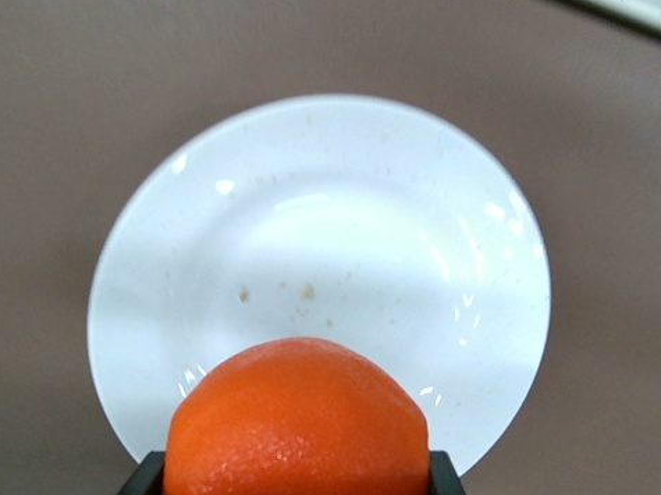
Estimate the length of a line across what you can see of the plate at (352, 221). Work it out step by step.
True size: about 21.6 cm
Opposite edges: (97, 271), (548, 290)
Size in pixels = sqrt((548 - 97)^2 + (290 - 271)^2) = 451 px
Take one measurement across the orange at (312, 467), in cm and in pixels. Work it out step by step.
True size: about 6.6 cm
Opposite edges: (166, 467), (427, 467)
Size in pixels = 427 - 166 = 261 px
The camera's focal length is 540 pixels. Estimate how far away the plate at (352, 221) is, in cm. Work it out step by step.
Distance = focal length * true size / size in pixels = 540 * 21.6 / 451 = 25.9 cm
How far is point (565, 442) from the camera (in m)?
0.354
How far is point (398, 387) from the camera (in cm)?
15.3
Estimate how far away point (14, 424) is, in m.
0.275
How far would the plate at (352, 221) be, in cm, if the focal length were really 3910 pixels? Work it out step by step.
Distance = focal length * true size / size in pixels = 3910 * 21.6 / 451 = 187.3 cm
